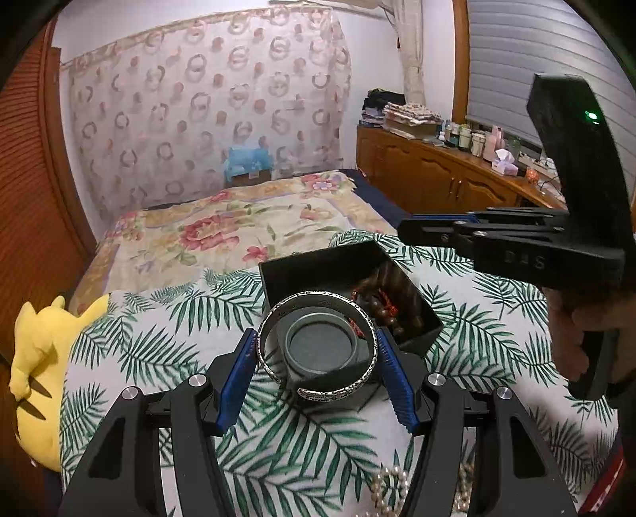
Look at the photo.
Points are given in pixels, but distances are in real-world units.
Judging from the image, how far is the spot at (464, 208) from the spot at (364, 213)?
Answer: roughly 0.666 m
Judging from the image, how far is the spot at (227, 113) from the spot at (363, 133)?
Answer: roughly 1.161 m
Judging from the image, how far is the spot at (359, 413) from the spot at (489, 438)?
Answer: roughly 0.149 m
If I'm looking through this camera, how far away is the spot at (359, 202)?
Answer: roughly 1.135 m
Is the spot at (364, 213) or the spot at (227, 113) the nearer one?
Answer: the spot at (364, 213)
